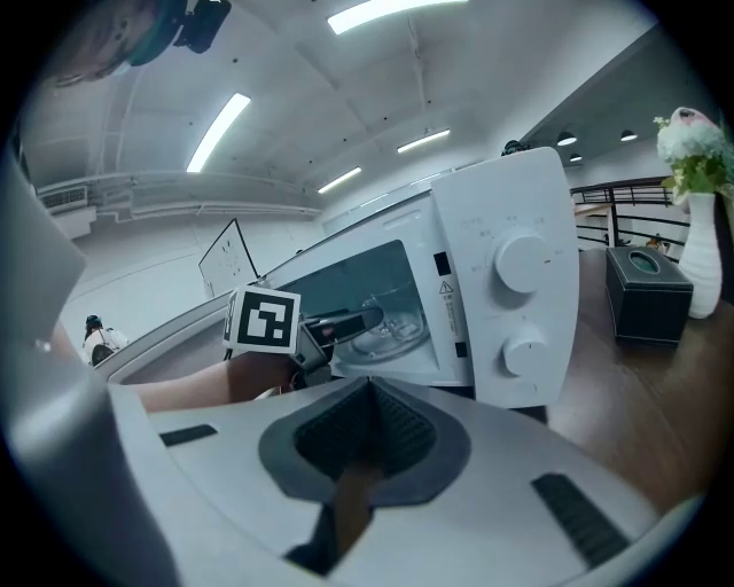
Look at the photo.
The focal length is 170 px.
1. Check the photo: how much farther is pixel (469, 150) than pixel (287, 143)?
0.51 m.
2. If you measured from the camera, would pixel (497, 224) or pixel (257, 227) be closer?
Pixel (497, 224).
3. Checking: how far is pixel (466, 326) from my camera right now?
0.17 m.
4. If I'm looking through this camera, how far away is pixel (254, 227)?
3.70 m.
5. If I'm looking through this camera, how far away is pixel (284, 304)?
0.17 m.
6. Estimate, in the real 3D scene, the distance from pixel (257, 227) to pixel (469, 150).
5.83 m.
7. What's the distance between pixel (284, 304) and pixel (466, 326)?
0.19 m.
